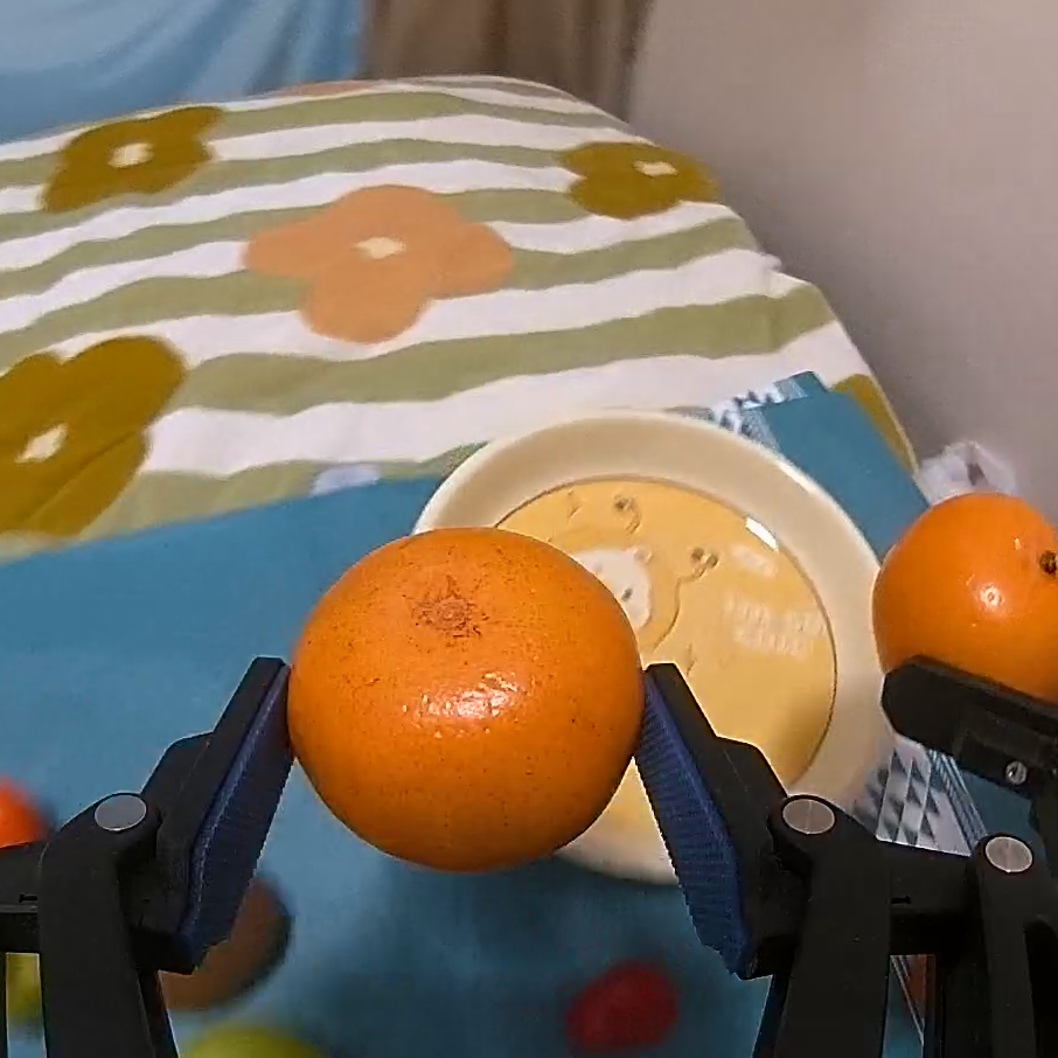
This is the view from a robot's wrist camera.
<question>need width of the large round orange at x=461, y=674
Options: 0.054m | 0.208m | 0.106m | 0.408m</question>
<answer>0.054m</answer>
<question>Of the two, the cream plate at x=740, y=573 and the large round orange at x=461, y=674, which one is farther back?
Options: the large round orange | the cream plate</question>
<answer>the cream plate</answer>
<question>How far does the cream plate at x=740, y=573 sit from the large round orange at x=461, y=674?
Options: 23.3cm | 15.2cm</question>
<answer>23.3cm</answer>
